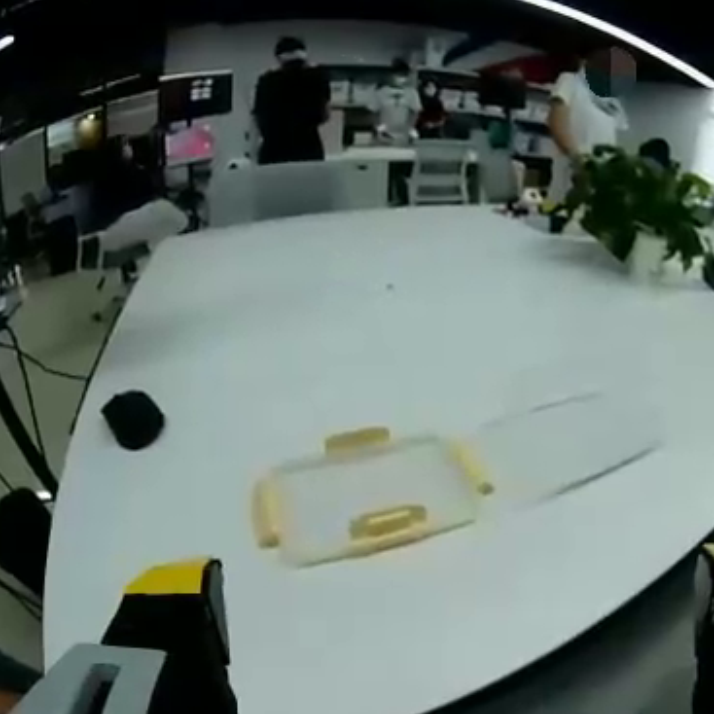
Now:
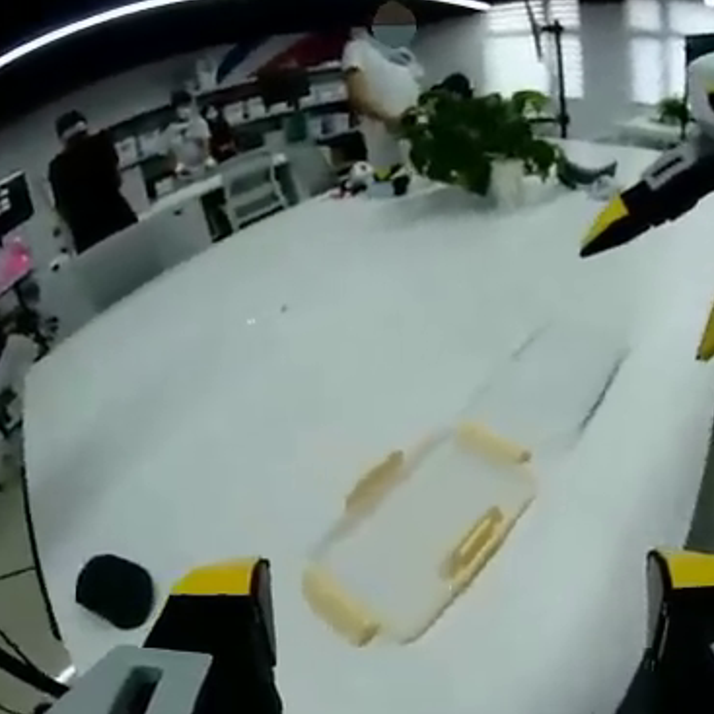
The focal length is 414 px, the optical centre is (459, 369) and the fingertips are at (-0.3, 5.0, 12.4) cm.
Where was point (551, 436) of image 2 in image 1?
[523, 486]
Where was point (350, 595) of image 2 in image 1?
[279, 510]
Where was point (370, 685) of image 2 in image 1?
[245, 577]
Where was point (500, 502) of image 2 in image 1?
[432, 508]
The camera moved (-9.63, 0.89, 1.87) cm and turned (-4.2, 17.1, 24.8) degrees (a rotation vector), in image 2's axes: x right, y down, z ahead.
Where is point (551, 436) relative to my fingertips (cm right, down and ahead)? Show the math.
Match in image 1: (523, 486)
Lens distortion: small
With the camera's turn undone = (523, 486) rotated by (4.2, -17.1, -24.8) degrees = (438, 443)
Shift in x = 438 - 551 = -113 px
Pixels from centre = 438 - 459 = -21 px
Depth = (focal length * move right - pixels from centre * move ahead) / shift = (414 * (-9.63) - (-21) * 1.87) / (-113) = (-3986.82 - (-39.27)) / (-113) = -3947.55 / (-113) = 34.9 cm
Right of the camera: about 8.0 cm
Down from the camera: about 5.8 cm
Offset = (right, down, depth) - fingertips = (8.0, 5.8, 34.9) - (-0.3, 5.0, 12.4) = (8.3, 0.8, 22.5) cm
Between the fingers? no
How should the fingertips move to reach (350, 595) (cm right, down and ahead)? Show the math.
Match in image 1: (279, 510)
Lens distortion: large, but it has little effect on this depth
With the camera's turn undone = (279, 510) rotated by (4.2, -17.1, -24.8) degrees = (206, 597)
Shift in x = 206 - 350 = -144 px
Pixels from centre = 206 - 459 = -253 px
Depth = (focal length * move right - pixels from centre * move ahead) / shift = (414 * (-9.63) - (-253) * 1.87) / (-144) = (-3986.82 - (-473.11)) / (-144) = -3513.71 / (-144) = 24.4 cm
Right of the camera: about -7.4 cm
Down from the camera: about 15.3 cm
Offset = (right, down, depth) - fingertips = (-7.4, 15.3, 24.4) - (-0.3, 5.0, 12.4) = (-7.1, 10.3, 12.0) cm
Between the fingers? no
